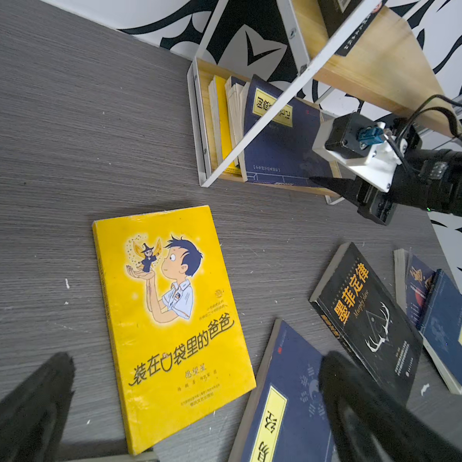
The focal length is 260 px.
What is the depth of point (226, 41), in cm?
48.9
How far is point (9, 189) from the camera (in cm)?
27.0
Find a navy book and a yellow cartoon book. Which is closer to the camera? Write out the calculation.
Navy book: at (284, 430), depth: about 30.5 cm
Yellow cartoon book: at (181, 358), depth: about 27.6 cm
Compare the depths: 27.6 < 30.5
Closer to the camera: yellow cartoon book
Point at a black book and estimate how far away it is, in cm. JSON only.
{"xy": [359, 310], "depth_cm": 42.1}
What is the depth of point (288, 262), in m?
0.410
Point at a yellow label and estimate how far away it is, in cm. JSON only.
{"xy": [276, 401], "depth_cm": 31.2}
